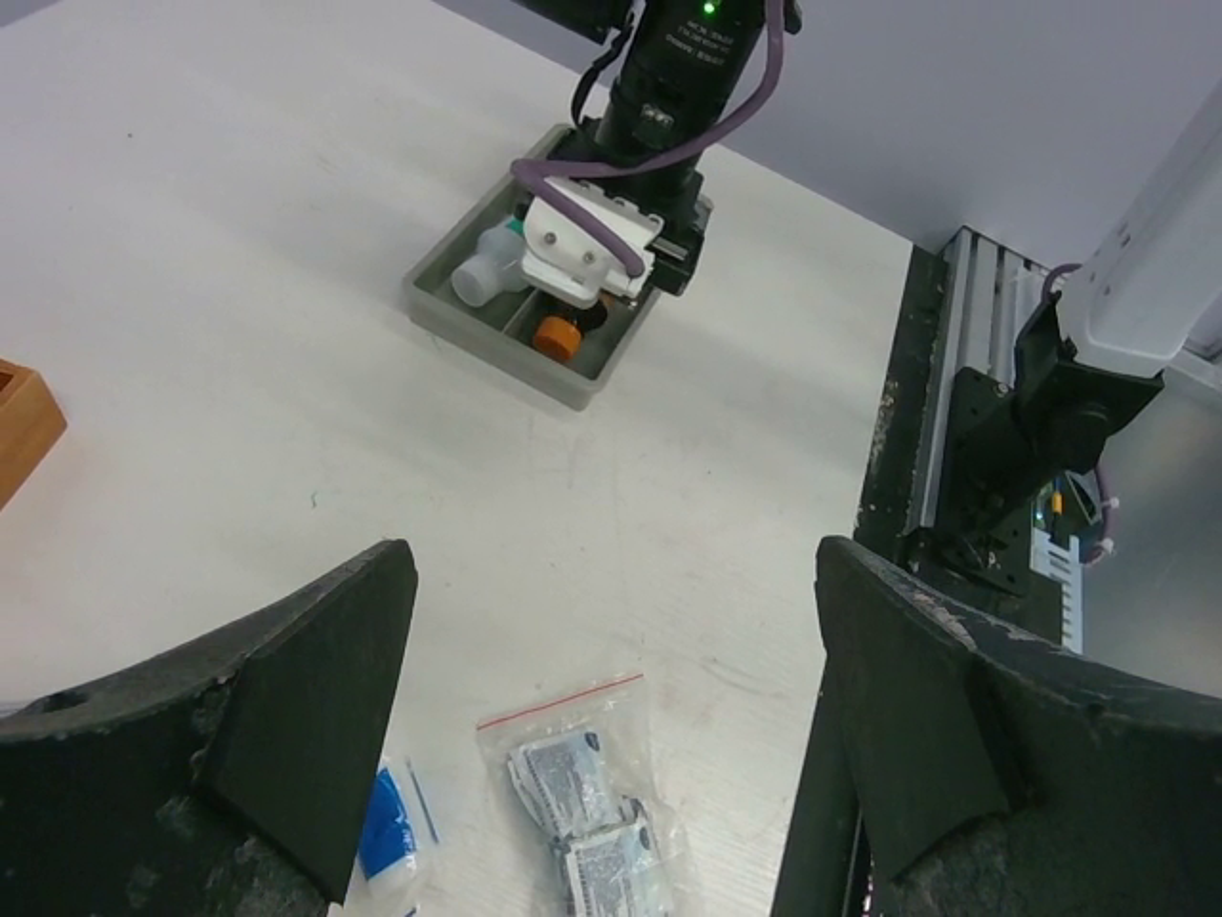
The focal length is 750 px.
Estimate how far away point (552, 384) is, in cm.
48.3
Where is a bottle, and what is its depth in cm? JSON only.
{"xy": [489, 272], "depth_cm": 48.7}
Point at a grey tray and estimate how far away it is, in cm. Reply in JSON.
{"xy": [493, 333], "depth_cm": 46.3}
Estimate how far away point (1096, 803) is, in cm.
6.1
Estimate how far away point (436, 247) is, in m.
0.49
